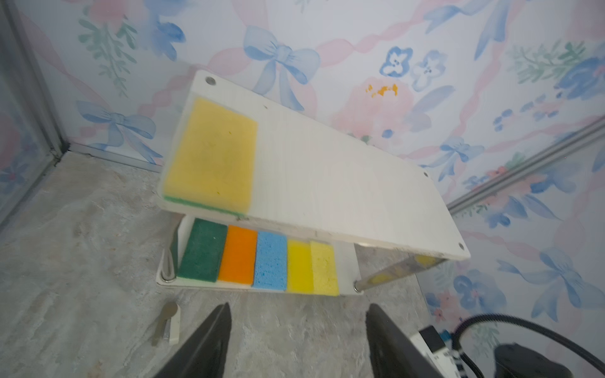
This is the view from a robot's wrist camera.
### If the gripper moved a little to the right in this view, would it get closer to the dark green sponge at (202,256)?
No

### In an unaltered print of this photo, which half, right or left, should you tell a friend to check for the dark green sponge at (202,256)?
Left

